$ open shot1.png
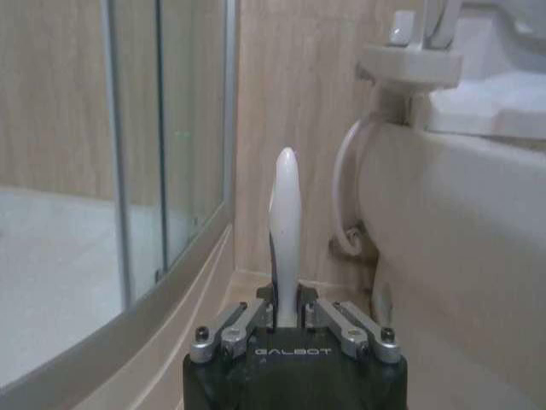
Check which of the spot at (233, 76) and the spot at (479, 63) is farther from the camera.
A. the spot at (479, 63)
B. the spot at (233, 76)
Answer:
B. the spot at (233, 76)
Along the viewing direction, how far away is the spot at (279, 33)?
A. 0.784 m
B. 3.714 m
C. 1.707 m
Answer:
A. 0.784 m
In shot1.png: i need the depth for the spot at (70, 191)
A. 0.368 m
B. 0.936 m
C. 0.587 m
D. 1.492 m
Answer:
B. 0.936 m
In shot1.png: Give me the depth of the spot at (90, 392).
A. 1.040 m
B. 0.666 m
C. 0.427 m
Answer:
C. 0.427 m
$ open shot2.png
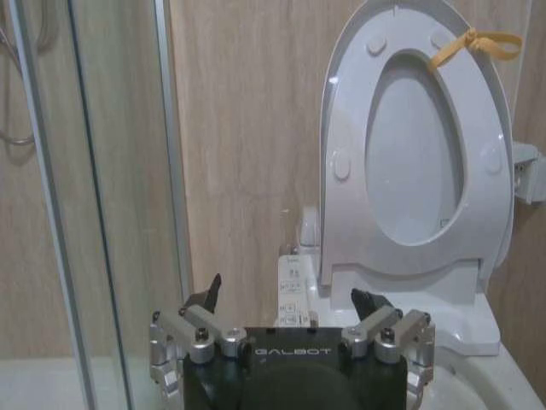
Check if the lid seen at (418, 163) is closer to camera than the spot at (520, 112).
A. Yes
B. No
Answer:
A. Yes
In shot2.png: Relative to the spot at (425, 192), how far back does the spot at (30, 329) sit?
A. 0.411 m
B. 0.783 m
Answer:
A. 0.411 m
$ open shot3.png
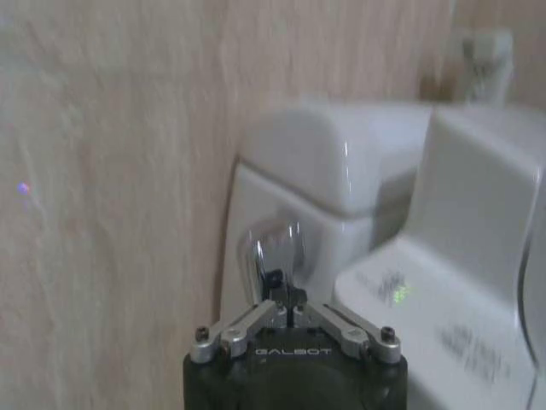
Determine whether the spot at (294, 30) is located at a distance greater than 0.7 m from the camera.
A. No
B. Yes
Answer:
A. No
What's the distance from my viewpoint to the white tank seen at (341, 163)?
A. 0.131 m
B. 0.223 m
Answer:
B. 0.223 m
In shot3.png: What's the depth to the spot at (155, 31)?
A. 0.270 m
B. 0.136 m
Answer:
A. 0.270 m
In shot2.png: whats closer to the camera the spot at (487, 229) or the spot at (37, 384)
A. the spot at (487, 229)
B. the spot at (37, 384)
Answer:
A. the spot at (487, 229)
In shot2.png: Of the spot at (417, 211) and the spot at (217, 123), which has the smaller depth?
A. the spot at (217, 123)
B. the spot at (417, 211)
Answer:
B. the spot at (417, 211)
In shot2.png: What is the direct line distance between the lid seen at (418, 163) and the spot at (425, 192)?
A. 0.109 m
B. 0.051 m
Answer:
B. 0.051 m
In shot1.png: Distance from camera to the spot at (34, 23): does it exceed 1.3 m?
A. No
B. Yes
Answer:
A. No
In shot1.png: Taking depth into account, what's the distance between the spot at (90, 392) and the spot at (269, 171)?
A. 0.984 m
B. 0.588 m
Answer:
B. 0.588 m
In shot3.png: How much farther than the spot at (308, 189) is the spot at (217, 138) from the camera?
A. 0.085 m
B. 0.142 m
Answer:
A. 0.085 m
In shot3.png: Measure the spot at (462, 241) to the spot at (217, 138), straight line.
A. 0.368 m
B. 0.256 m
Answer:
B. 0.256 m
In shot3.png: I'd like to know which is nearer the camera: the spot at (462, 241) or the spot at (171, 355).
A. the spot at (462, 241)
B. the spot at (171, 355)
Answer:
A. the spot at (462, 241)
